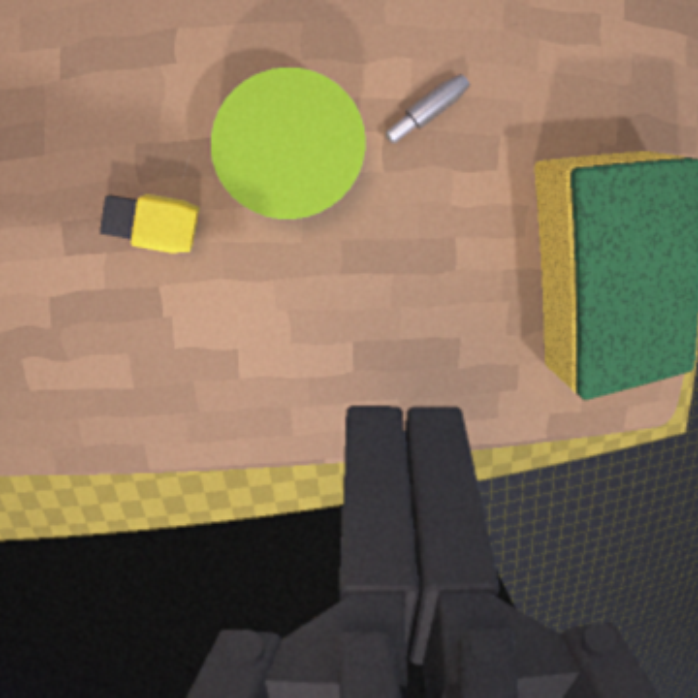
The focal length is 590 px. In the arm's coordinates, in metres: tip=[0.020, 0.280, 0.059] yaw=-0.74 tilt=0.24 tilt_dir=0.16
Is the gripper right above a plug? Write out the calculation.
Plug: at (152, 222)
Going straight down, the gripper lands at: (337, 298)
Error right in the image ≈ -0.064 m
Error up in the image ≈ 0.033 m
Image right, in the arm's axes = (cos(yaw), sin(yaw)) = (cos(-0.74), sin(-0.74)) = (0.738, -0.674)
Image up, in the arm's axes = (-sin(yaw), cos(yaw)) = (0.674, 0.738)
Move = error right * image right + error up * image up = -0.064 * (0.738, -0.674) + 0.033 * (0.674, 0.738) = (-0.025, 0.067) m
Goal = tip + move = (0.020, 0.280) + (-0.025, 0.067) = (-0.005, 0.347) m
Distance to move = sqrt((-0.025)^2 + 0.067^2) = 0.072 m
Lined up (within 0.02 m)? 0.072 >= 0.02, so no
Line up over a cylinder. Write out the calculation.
Cylinder: at (287, 142)
Going straight down, the gripper lands at: (337, 298)
Error right in the image ≈ -0.019 m
Error up in the image ≈ 0.057 m
Image right, in the arm's axes = (cos(yaw), sin(yaw)) = (cos(-0.74), sin(-0.74)) = (0.738, -0.674)
Image up, in the arm's axes = (-sin(yaw), cos(yaw)) = (0.674, 0.738)
Move = error right * image right + error up * image up = -0.019 * (0.738, -0.674) + 0.057 * (0.674, 0.738) = (0.024, 0.055) m
Goal = tip + move = (0.020, 0.280) + (0.024, 0.055) = (0.044, 0.335) m
Distance to move = sqrt(0.024^2 + 0.055^2) = 0.060 m
Lined up already (within 0.02 m)? 0.060 >= 0.02, so no
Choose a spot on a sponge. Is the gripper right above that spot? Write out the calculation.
Sponge: at (619, 268)
Going straight down, the gripper lands at: (337, 298)
Error right in the image ≈ 0.093 m
Error up in the image ≈ 0.020 m
Image right, in the arm's axes = (cos(yaw), sin(yaw)) = (cos(-0.74), sin(-0.74)) = (0.738, -0.674)
Image up, in the arm's axes = (-sin(yaw), cos(yaw)) = (0.674, 0.738)
Move = error right * image right + error up * image up = 0.093 * (0.738, -0.674) + 0.020 * (0.674, 0.738) = (0.082, -0.048) m
Goal = tip + move = (0.020, 0.280) + (0.082, -0.048) = (0.102, 0.232) m
Distance to move = sqrt(0.082^2 + (-0.048)^2) = 0.095 m
Lined up (within 0.02 m)? 0.095 >= 0.02, so no
